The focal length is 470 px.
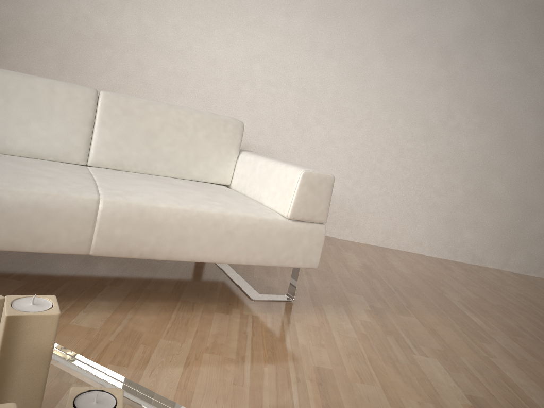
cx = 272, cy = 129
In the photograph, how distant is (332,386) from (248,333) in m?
0.36

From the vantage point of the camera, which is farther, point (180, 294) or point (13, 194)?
point (180, 294)

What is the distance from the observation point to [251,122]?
364cm

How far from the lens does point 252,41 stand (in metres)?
3.65

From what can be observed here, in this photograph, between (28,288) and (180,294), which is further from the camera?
(180,294)

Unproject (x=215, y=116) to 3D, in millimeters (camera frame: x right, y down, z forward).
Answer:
(-288, -69, 2371)

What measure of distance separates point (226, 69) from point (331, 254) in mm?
1598

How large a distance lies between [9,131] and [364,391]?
1632 millimetres

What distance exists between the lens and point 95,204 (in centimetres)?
149

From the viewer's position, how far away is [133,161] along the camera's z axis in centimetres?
212

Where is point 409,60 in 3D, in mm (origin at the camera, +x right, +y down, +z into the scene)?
(1091, -548, 3680)

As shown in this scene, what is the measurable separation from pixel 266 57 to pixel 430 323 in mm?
2260

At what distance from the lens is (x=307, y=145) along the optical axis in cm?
365

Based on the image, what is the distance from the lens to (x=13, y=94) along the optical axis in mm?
1929

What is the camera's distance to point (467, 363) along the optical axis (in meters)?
1.71

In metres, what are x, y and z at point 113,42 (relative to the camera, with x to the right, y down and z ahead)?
(-1.23, -0.68, 3.62)

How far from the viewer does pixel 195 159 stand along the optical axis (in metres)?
2.25

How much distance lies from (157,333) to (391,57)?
2842 mm

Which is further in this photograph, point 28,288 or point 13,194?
point 28,288

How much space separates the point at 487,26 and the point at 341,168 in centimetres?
162

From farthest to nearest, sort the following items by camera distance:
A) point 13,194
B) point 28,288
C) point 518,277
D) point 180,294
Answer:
point 518,277 > point 180,294 > point 28,288 > point 13,194

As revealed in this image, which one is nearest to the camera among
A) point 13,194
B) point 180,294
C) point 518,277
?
point 13,194

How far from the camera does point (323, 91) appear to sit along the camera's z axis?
144 inches
